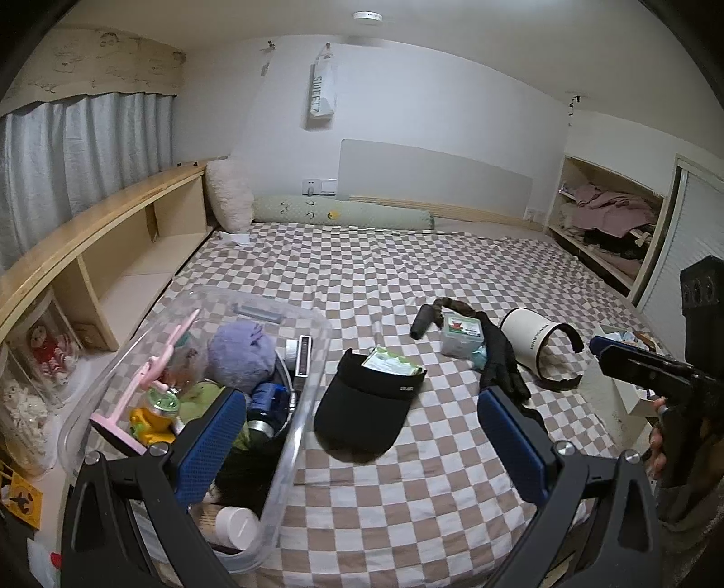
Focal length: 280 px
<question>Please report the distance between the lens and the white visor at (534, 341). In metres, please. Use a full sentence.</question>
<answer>From the viewpoint of this photo, the white visor at (534, 341) is 0.584 metres away.</answer>
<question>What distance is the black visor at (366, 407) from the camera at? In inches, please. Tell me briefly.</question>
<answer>The black visor at (366, 407) sits 18.1 inches from the camera.</answer>
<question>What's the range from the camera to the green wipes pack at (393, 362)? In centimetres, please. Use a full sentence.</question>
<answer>Seen from the camera, the green wipes pack at (393, 362) lies at a depth of 55.5 centimetres.</answer>
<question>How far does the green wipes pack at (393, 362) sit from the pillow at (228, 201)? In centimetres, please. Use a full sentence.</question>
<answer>The estimated distance from the green wipes pack at (393, 362) to the pillow at (228, 201) is 90.9 centimetres.</answer>
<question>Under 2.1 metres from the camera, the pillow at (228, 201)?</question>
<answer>Yes.</answer>
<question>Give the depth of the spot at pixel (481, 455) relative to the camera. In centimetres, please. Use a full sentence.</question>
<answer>In camera coordinates, the spot at pixel (481, 455) has a depth of 43.4 centimetres.</answer>
